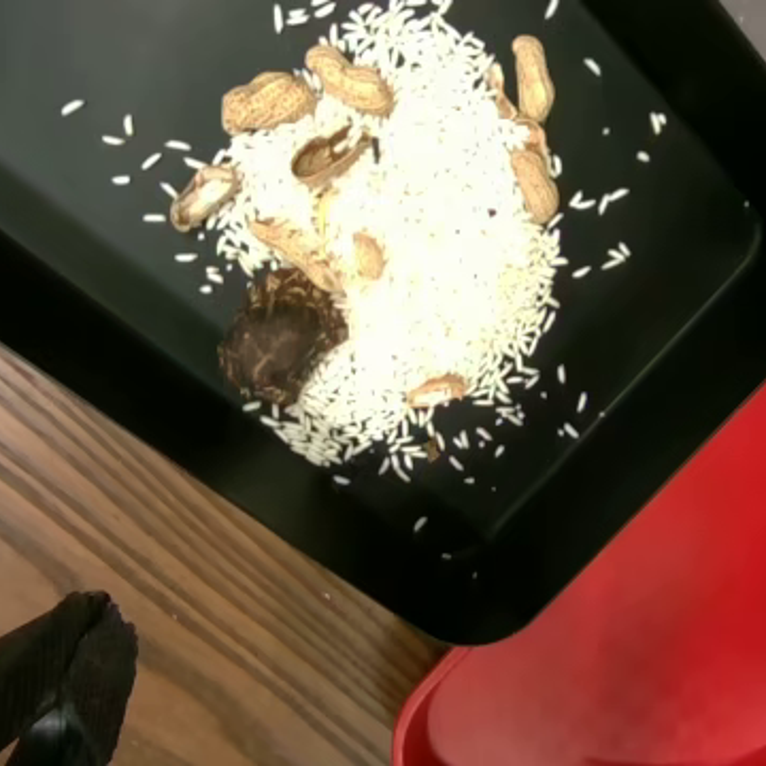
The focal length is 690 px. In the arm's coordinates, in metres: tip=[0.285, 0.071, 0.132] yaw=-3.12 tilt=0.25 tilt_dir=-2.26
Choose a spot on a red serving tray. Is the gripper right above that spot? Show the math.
Red serving tray: at (639, 679)
Spot straight below the gripper: (392, 376)
Offset right in the image ≈ 0.101 m
Offset up in the image ≈ -0.135 m
Image right, in the arm's axes = (cos(yaw), sin(yaw)) = (cos(-3.12), sin(-3.12)) = (-1.000, -0.022)
Image up, in the arm's axes = (-sin(yaw), cos(yaw)) = (0.022, -1.000)
Move = offset right · image right + offset up · image up = 0.101 · (-1.000, -0.022) + (-0.135) · (0.022, -1.000) = (-0.104, 0.133) m
Target = tip + move = (0.285, 0.071) + (-0.104, 0.133) = (0.181, 0.204) m
Distance to move = √((-0.104)² + 0.133²) = 0.169 m
Lined up (within 0.02 m)? 0.169 ≥ 0.02, so no
